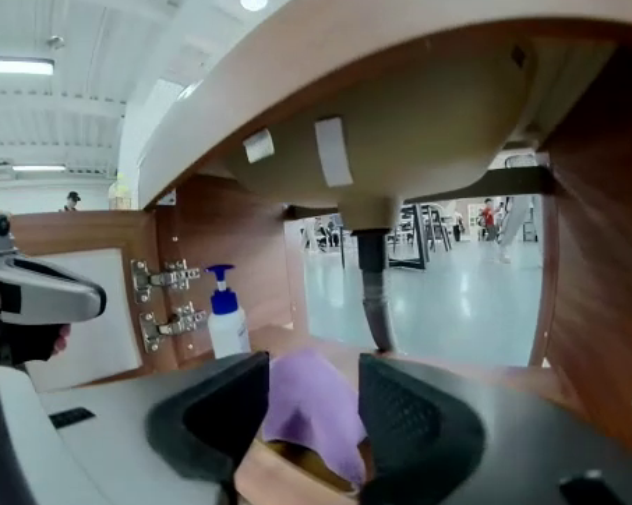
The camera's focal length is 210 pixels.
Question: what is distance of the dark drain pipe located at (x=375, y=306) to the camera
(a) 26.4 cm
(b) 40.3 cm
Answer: a

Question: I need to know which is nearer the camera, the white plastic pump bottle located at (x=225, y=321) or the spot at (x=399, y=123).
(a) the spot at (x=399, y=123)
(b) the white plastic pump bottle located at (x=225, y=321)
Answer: a

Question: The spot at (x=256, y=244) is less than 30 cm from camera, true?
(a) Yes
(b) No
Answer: b

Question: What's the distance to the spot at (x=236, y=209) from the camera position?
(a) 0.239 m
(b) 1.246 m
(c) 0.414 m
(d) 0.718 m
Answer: c

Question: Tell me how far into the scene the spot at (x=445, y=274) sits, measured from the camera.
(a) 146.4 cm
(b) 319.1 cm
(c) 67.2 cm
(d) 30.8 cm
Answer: a

